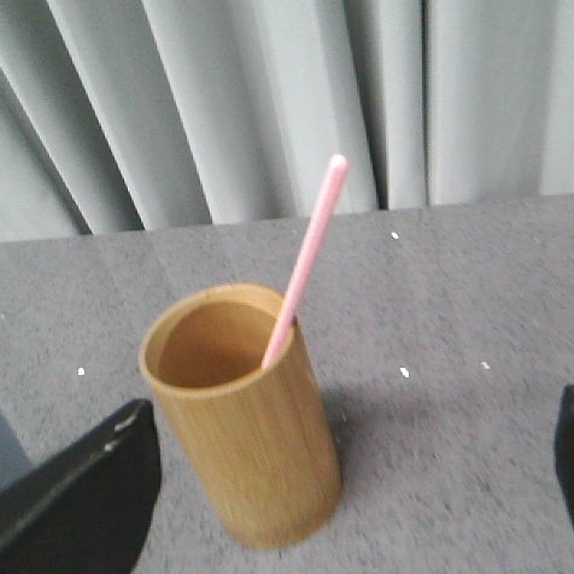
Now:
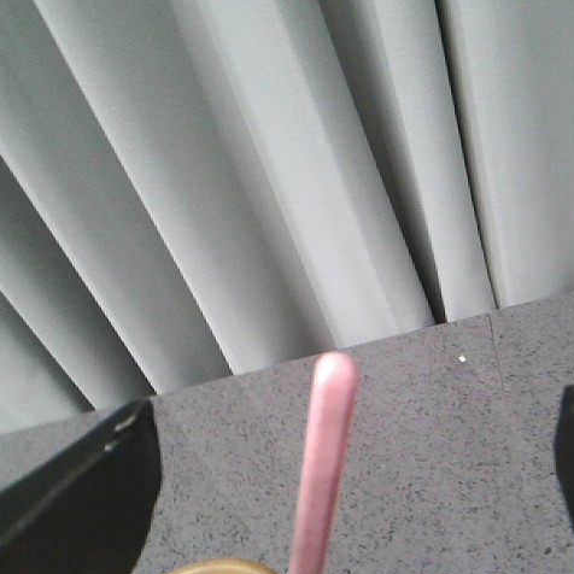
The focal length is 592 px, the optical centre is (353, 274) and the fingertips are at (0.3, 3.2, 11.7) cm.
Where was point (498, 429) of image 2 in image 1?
[410, 281]
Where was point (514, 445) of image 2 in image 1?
[418, 290]
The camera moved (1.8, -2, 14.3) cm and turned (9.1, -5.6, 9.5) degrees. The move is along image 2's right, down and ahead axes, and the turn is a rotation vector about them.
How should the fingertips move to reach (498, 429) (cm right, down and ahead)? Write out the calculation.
Same point in image 1: (410, 281)
Lens distortion: small
Without the rotation = (410, 281) rotated by (-9.1, 5.6, -9.5) degrees = (478, 362)
Disparity in y = 362 - 429 = -67 px
Pixels from centre = 362 - 274 = 88 px
Depth = (focal length * move down - pixels from centre * move ahead) / disparity = (592 * (-2) - 88 * 14.3) / (-67) = (-1184 - 1258.4) / (-67) = -2442.4 / (-67) = 36.5 cm
Right of the camera = (x - centre x) * depth / focal length = (498 - 353) * 36.5 / 592 = 8.9 cm
Down from the camera = (y - centre y) * depth / focal length = (429 - 274) * 36.5 / 592 = 9.6 cm
Offset = (right, down, depth) - fingertips = (8.9, 9.6, 36.5) - (0.3, 3.2, 11.7) = (8.6, 6.4, 24.8) cm
Between the fingers? no
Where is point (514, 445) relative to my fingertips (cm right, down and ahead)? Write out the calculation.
Same point in image 1: (418, 290)
Lens distortion: small
Without the rotation = (418, 290) rotated by (-9.1, 5.6, -9.5) degrees = (489, 370)
Disparity in y = 370 - 445 = -75 px
Pixels from centre = 370 - 274 = 96 px
Depth = (focal length * move down - pixels from centre * move ahead) / disparity = (592 * (-2) - 96 * 14.3) / (-75) = (-1184 - 1372.8) / (-75) = -2556.8 / (-75) = 34.1 cm
Right of the camera = (x - centre x) * depth / focal length = (514 - 353) * 34.1 / 592 = 9.3 cm
Down from the camera = (y - centre y) * depth / focal length = (445 - 274) * 34.1 / 592 = 9.8 cm
Offset = (right, down, depth) - fingertips = (9.3, 9.8, 34.1) - (0.3, 3.2, 11.7) = (9.0, 6.6, 22.4) cm
Between the fingers? no
